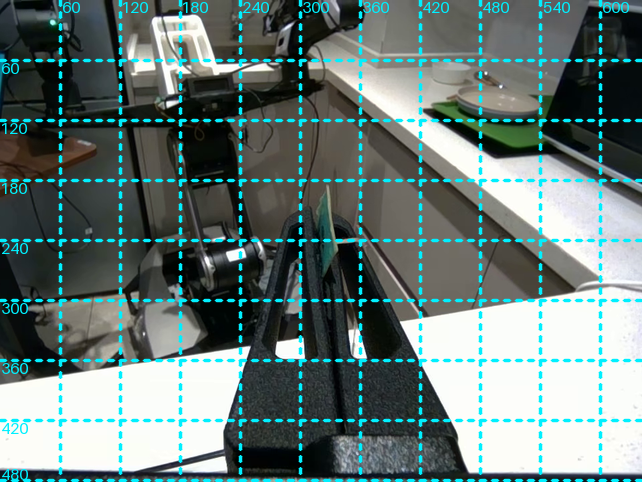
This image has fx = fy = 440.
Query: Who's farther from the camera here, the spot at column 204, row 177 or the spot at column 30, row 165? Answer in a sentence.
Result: Looking at the spot at column 204, row 177 and the spot at column 30, row 165, the one further back is the spot at column 204, row 177.
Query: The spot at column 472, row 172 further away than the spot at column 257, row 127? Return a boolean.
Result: false
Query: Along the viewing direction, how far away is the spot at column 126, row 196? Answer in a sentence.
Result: The distance from the camera to the spot at column 126, row 196 is 1.54 meters.
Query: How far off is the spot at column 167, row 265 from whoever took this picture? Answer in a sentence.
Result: From where the picture was taken, the spot at column 167, row 265 is about 1.46 meters away.
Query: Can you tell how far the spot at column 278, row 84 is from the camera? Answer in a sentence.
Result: The spot at column 278, row 84 appears at a camera distance of 1.34 meters.
